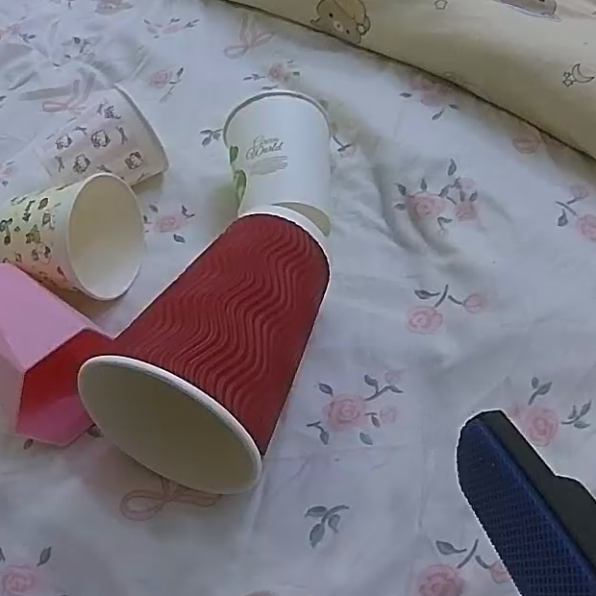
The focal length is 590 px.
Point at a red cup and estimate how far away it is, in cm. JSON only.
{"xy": [191, 388], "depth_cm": 20.6}
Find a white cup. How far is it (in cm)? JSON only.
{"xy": [277, 136], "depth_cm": 33.9}
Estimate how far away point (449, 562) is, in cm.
21.4
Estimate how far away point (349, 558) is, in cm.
22.4
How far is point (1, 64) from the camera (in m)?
0.544
